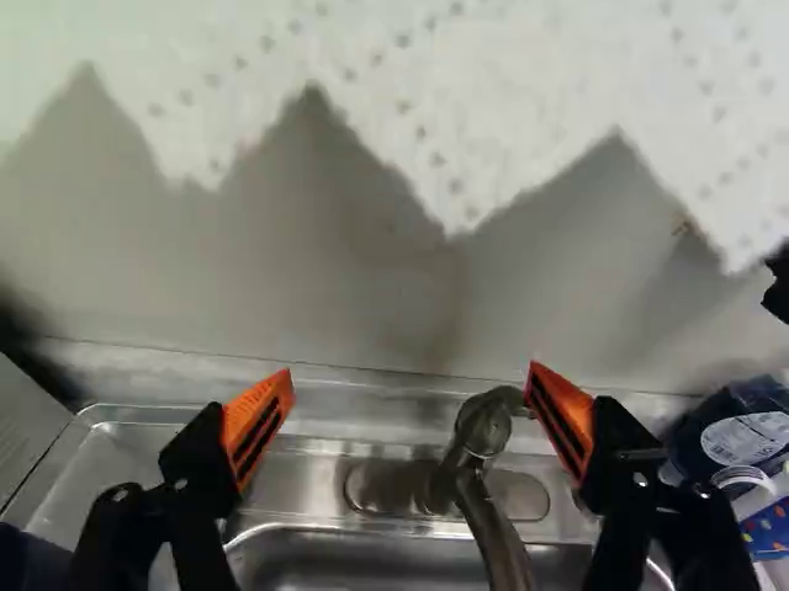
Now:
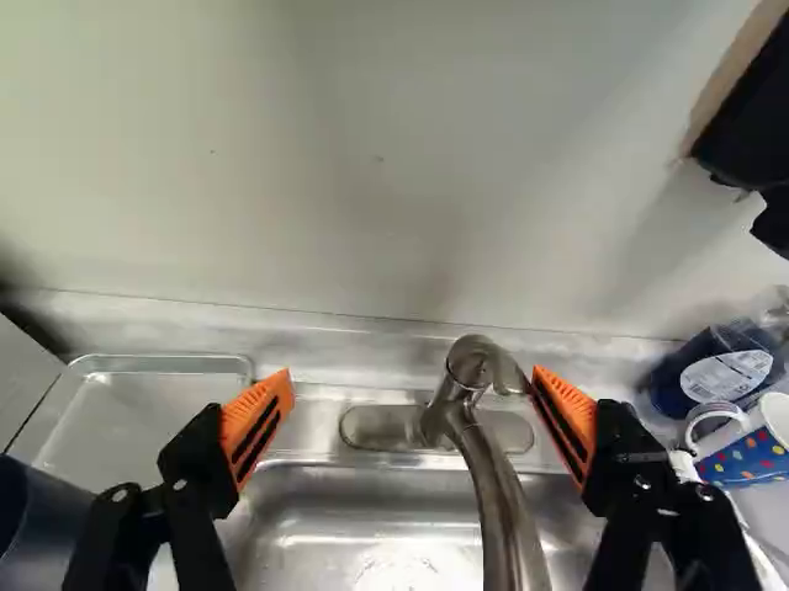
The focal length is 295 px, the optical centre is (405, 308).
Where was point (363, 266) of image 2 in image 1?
[371, 323]
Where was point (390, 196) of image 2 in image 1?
[399, 260]
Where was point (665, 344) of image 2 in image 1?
[684, 400]
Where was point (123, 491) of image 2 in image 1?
on the gripper
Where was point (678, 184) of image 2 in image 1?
[683, 248]
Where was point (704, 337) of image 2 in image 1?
[723, 396]
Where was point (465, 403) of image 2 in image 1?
[476, 471]
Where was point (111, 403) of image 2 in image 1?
[116, 455]
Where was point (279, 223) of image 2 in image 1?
[291, 283]
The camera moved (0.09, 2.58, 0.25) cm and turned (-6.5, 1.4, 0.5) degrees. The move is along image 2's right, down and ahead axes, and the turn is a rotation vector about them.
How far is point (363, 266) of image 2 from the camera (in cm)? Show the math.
Same point in image 1: (371, 323)
Lens distortion: small
Corrected for the turn = (371, 323) rotated by (6.5, -1.4, -0.5) degrees = (364, 290)
Parallax in y = 290 - 266 = 24 px
Pixels from centre = 290 - 308 = -18 px
Depth = (focal length * move down - pixels from centre * move ahead) / parallax = (295 * 2.58 - (-18) * 0.25) / 24 = (761.1 - (-4.5)) / 24 = 765.6 / 24 = 31.9 cm
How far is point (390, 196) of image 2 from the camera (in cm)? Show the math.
Same point in image 1: (399, 260)
Lens distortion: small
Corrected for the turn = (399, 260) rotated by (6.5, -1.4, -0.5) degrees = (391, 225)
Parallax in y = 225 - 196 = 29 px
Pixels from centre = 225 - 308 = -83 px
Depth = (focal length * move down - pixels from centre * move ahead) / parallax = (295 * 2.58 - (-83) * 0.25) / 29 = (761.1 - (-20.75)) / 29 = 781.85 / 29 = 27.0 cm
